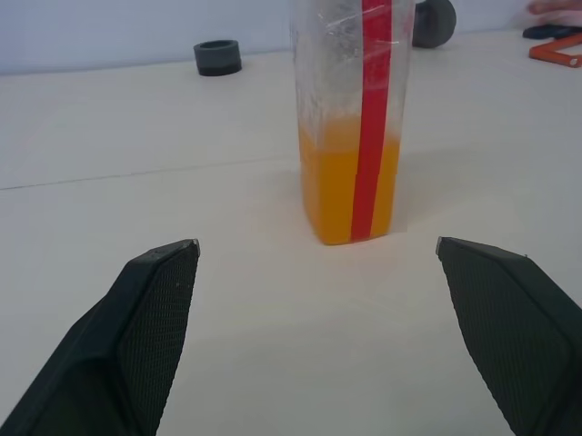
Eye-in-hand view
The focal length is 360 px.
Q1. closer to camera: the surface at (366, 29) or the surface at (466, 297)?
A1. the surface at (466, 297)

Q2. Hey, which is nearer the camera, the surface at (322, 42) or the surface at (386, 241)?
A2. the surface at (322, 42)

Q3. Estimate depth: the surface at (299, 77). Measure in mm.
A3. about 180 mm

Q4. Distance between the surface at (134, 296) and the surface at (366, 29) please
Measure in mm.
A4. about 133 mm

